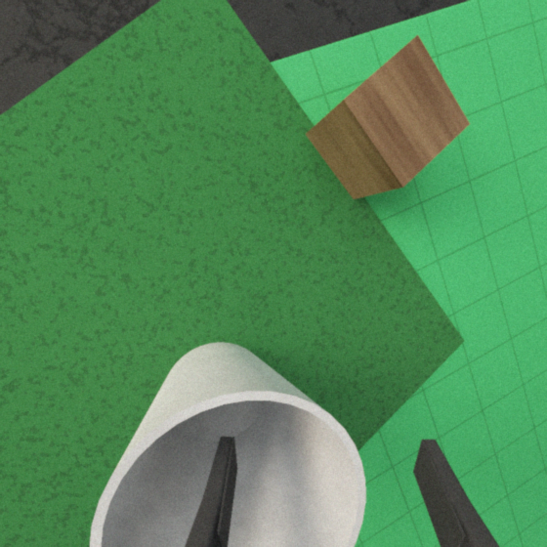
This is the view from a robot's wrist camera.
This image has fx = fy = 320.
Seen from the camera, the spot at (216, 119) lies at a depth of 0.18 metres.
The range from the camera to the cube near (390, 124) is 0.15 metres.
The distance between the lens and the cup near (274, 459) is 0.17 metres.
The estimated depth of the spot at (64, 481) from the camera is 0.18 metres.
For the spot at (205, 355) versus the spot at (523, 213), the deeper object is the spot at (523, 213).
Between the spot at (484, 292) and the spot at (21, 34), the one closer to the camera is the spot at (484, 292).
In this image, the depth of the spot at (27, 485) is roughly 0.17 metres.
